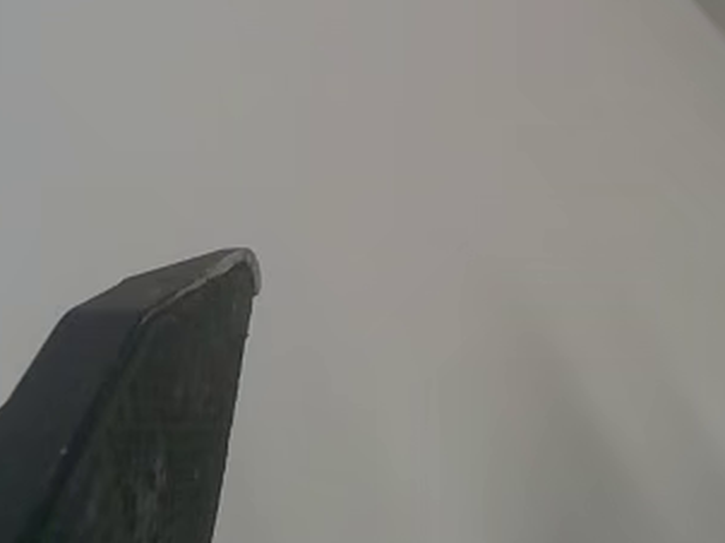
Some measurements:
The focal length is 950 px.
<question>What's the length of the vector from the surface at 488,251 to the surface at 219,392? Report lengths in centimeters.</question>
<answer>9.8 cm</answer>
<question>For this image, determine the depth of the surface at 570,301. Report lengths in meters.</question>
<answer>0.172 m</answer>
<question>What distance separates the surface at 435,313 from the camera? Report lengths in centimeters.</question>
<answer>18.2 cm</answer>
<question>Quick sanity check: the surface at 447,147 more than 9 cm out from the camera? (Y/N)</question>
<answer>Y</answer>
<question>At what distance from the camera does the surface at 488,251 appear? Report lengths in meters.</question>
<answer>0.184 m</answer>
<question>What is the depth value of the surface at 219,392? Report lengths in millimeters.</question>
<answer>95 mm</answer>
